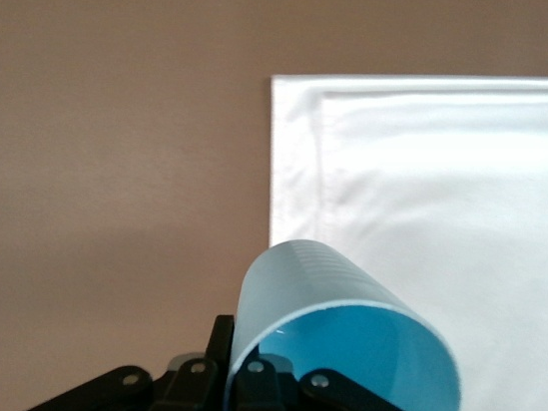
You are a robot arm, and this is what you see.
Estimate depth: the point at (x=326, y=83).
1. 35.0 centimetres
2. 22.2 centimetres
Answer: 1
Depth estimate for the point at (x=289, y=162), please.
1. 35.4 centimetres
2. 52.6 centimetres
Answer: 1
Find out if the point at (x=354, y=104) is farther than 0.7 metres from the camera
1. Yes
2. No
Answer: 2
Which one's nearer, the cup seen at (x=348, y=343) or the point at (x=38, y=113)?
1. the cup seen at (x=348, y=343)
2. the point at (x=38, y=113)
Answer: 1
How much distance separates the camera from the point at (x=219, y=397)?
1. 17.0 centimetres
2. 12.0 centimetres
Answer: 2
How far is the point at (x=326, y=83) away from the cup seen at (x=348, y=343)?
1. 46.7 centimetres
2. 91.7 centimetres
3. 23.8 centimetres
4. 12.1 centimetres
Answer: 3
